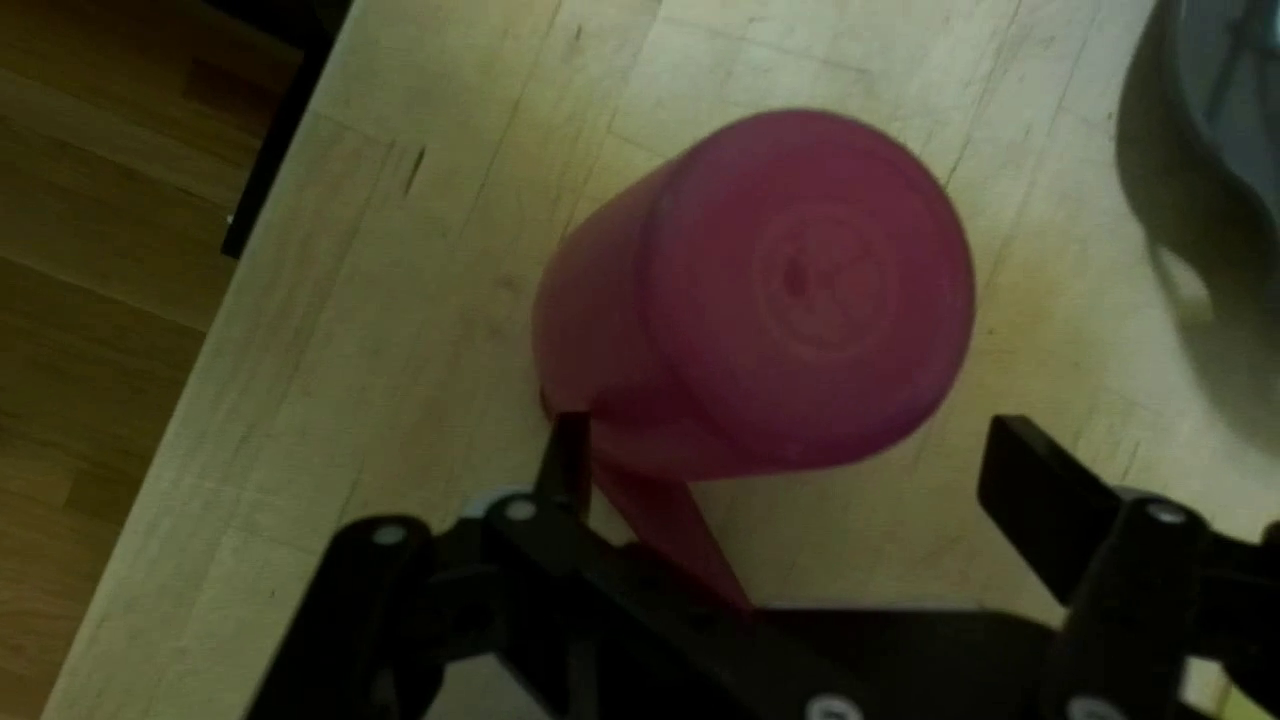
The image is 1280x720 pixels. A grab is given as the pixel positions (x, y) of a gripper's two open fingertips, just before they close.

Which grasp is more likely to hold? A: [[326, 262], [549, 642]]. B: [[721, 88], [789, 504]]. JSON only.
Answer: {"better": "B", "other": "misses"}

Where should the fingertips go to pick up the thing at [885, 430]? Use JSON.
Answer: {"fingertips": [[671, 100], [775, 505]]}

